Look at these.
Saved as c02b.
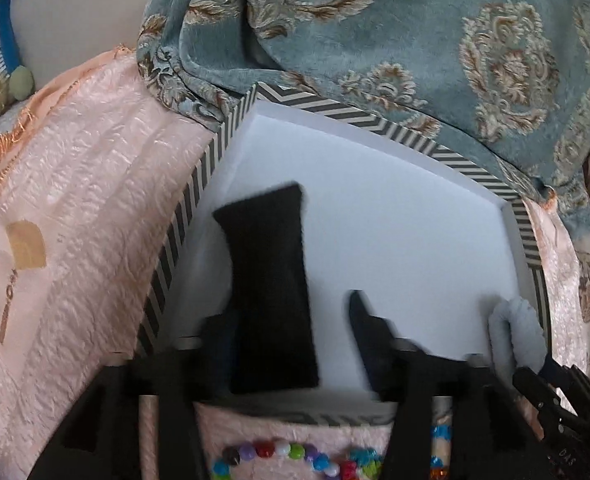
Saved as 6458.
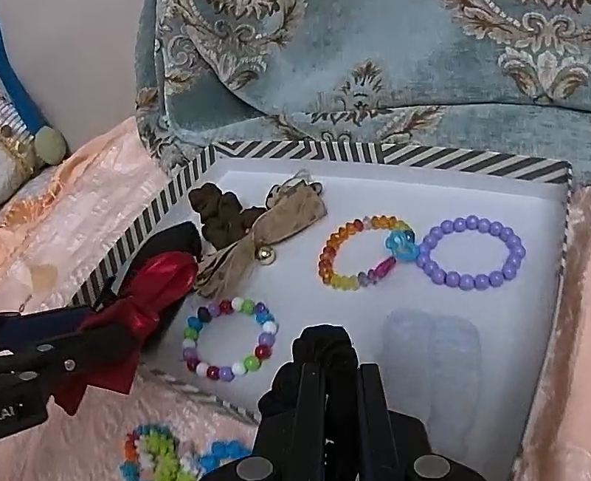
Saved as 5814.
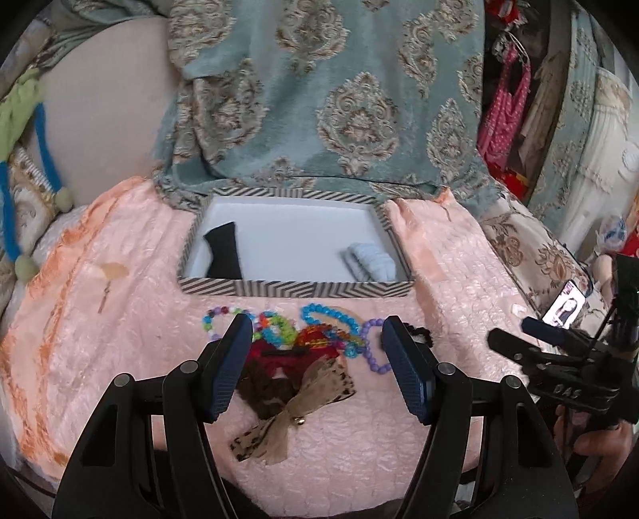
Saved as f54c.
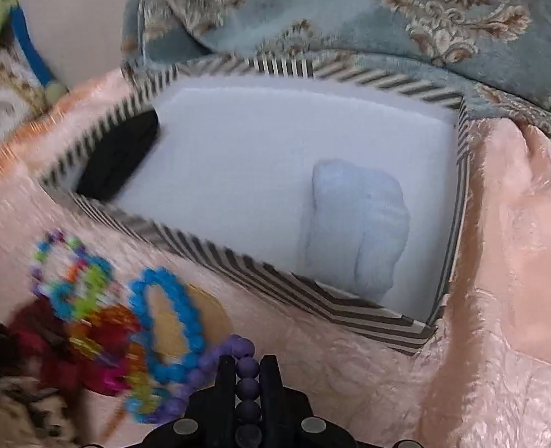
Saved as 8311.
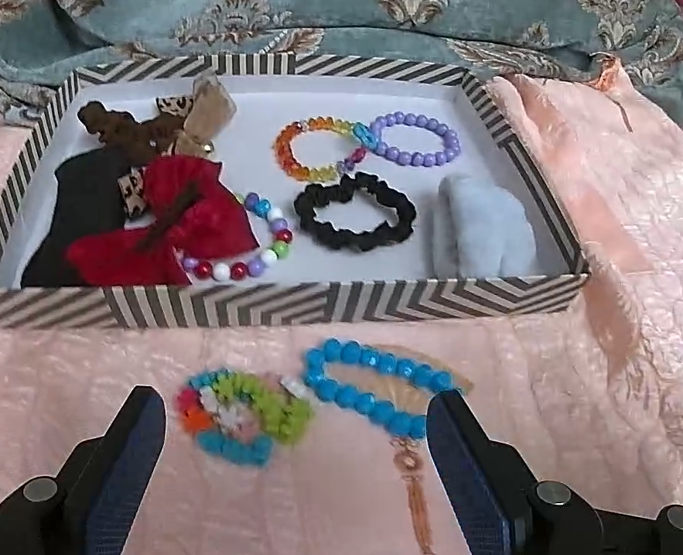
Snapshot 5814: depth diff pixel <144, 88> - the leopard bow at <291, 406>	16 centimeters
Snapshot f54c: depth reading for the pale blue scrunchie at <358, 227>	14 centimeters
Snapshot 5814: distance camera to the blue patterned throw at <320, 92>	46 centimeters
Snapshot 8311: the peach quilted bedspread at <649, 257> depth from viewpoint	31 centimeters
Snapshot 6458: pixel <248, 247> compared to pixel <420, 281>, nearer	pixel <420, 281>
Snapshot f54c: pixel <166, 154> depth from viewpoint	27 centimeters
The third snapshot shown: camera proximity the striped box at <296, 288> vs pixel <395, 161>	the striped box at <296, 288>
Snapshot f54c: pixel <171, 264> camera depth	18 centimeters
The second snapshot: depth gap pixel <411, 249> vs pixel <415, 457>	22 centimeters
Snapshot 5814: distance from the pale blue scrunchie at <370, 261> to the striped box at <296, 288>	11 centimeters
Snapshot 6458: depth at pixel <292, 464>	8 centimeters
